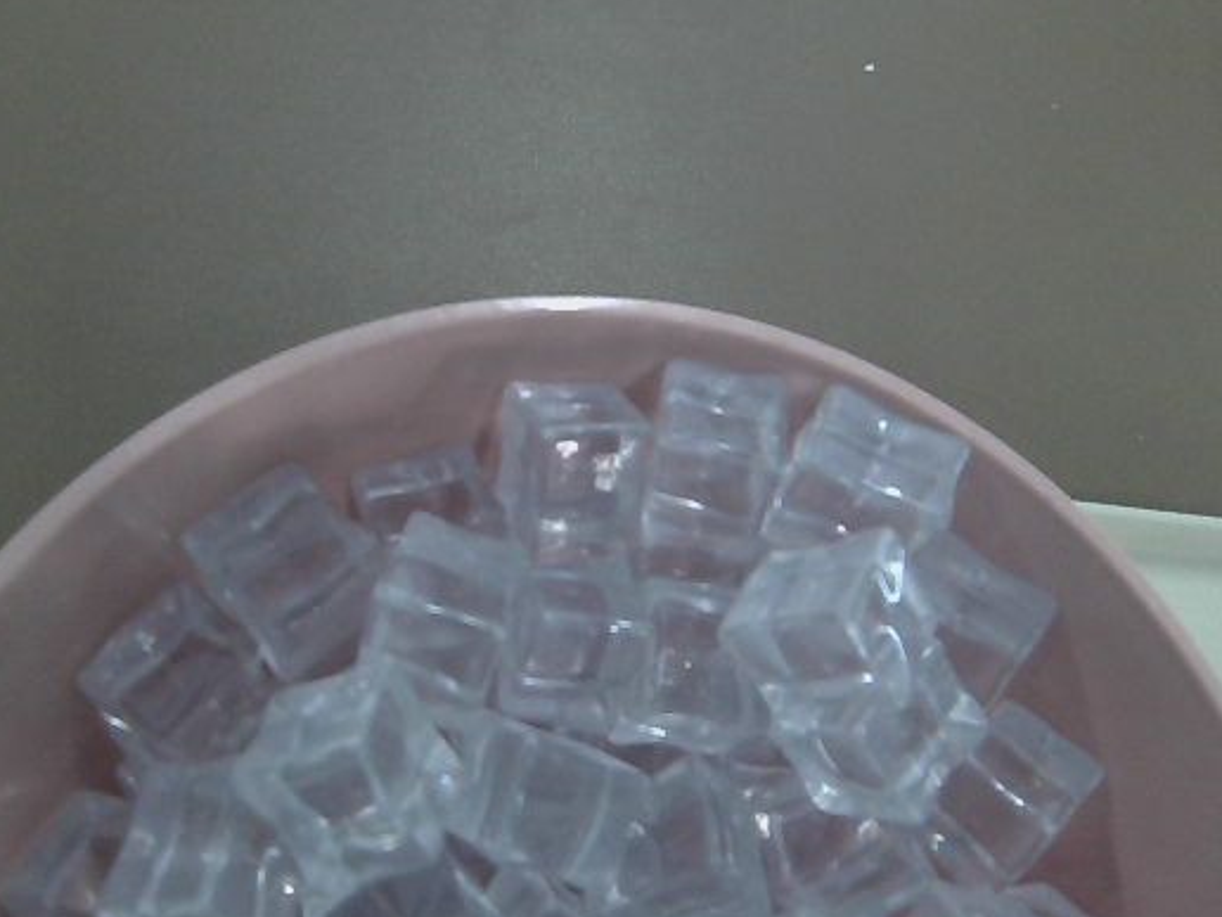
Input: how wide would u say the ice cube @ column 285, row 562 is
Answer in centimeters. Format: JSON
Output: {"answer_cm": 2.9}
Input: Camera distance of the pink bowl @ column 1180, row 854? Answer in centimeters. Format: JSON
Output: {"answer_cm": 17.4}
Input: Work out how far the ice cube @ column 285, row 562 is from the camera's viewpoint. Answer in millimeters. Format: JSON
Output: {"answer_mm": 172}
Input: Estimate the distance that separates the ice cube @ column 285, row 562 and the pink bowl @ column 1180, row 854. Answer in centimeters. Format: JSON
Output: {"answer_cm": 14.9}
